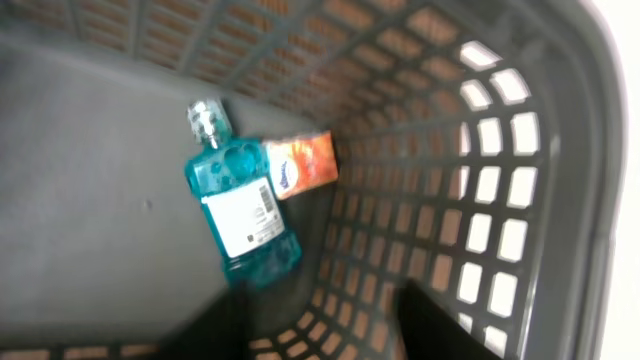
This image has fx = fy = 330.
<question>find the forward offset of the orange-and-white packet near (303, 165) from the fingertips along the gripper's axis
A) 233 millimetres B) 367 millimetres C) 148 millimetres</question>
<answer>A</answer>
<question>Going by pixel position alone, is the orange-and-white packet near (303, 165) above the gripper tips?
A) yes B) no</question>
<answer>A</answer>
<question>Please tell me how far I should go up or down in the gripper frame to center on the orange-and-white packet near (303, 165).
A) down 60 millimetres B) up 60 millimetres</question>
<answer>A</answer>
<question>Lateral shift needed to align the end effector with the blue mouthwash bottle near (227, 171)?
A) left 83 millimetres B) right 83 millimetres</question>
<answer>A</answer>
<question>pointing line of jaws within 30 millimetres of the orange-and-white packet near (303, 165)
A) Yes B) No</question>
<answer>B</answer>
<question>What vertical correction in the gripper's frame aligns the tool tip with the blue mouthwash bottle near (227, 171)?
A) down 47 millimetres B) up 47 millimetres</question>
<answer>A</answer>
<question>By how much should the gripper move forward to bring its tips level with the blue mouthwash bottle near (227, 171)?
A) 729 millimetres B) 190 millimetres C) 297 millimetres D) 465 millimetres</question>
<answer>B</answer>
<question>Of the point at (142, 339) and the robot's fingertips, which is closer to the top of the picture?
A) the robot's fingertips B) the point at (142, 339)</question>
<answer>A</answer>
